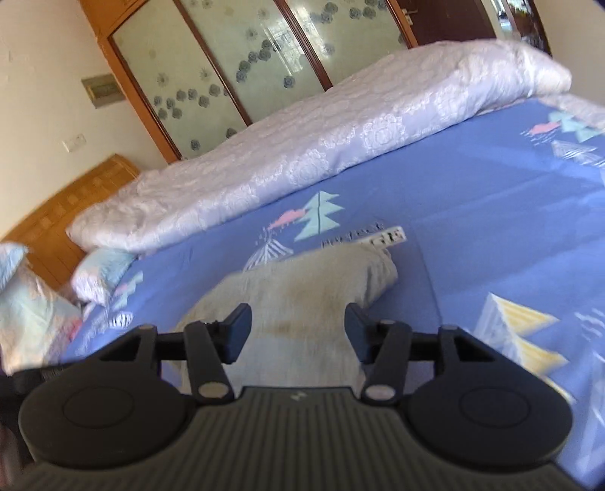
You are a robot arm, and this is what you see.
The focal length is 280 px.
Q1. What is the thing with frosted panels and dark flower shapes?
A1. A wardrobe with sliding doors

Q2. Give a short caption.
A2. A robot gripper faces a crumpled grey cloth in a bedroom.

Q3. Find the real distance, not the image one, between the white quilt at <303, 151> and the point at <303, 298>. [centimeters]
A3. 49.0cm

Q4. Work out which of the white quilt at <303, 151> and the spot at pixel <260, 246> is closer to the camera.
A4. the spot at pixel <260, 246>

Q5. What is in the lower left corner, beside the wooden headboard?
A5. Pillows

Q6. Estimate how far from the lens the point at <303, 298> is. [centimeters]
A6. 28.6cm

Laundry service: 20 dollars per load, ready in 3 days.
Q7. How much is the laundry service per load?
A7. 20 dollars

